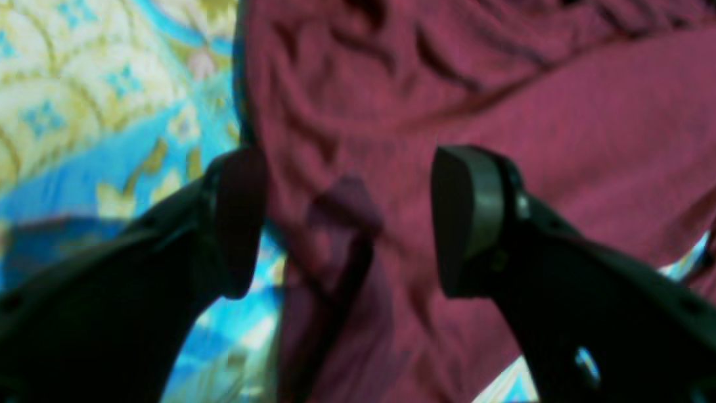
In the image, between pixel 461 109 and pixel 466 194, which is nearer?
pixel 466 194

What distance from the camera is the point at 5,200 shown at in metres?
0.117

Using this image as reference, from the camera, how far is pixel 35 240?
0.120 metres

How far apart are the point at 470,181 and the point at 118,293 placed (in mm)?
73

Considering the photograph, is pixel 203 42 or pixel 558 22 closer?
pixel 203 42

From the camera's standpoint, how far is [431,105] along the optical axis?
17.7 cm

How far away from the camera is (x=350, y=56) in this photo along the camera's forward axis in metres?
0.162

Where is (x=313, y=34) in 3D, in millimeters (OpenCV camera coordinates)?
(-20, -74, 156)

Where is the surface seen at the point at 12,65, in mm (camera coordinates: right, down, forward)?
(-117, -46, 118)

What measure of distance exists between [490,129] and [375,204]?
0.257 ft

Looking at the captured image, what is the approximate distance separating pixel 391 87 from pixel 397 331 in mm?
115

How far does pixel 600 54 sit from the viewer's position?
219 millimetres

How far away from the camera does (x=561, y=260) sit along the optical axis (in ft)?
0.231

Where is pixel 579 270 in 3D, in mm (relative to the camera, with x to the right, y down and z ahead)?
(41, 13, 66)

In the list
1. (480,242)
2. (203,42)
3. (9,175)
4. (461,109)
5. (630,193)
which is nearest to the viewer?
(480,242)

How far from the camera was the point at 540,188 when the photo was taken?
19.9 cm

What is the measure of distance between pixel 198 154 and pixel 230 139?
0.013 meters

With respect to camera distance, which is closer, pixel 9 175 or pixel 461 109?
pixel 9 175

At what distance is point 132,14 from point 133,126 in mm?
43

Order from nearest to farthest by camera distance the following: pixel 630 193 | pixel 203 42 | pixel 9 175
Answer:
1. pixel 9 175
2. pixel 203 42
3. pixel 630 193

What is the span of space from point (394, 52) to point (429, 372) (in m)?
0.155

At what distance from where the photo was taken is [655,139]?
23.1cm

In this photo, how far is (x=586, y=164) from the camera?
212 mm
